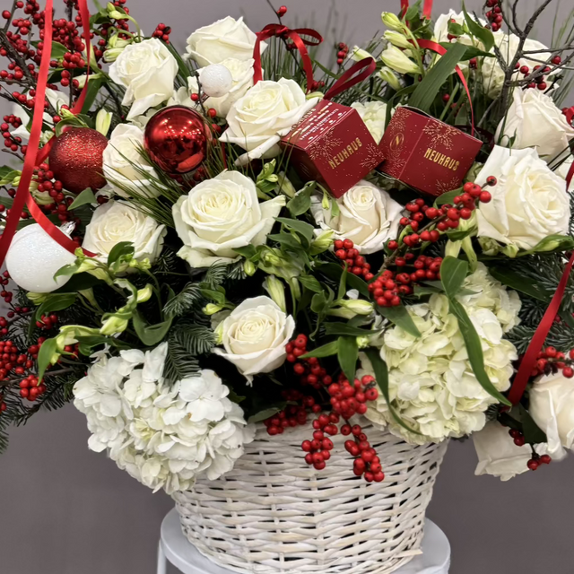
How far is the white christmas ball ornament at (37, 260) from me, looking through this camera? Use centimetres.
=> about 80.0 centimetres
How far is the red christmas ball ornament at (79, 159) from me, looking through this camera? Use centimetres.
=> about 84.7 centimetres
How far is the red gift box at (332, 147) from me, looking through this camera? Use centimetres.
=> about 82.0 centimetres
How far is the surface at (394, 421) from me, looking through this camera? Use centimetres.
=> about 79.9 centimetres
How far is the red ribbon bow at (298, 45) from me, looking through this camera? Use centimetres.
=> about 91.6 centimetres
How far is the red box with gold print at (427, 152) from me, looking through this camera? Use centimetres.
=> about 82.1 centimetres
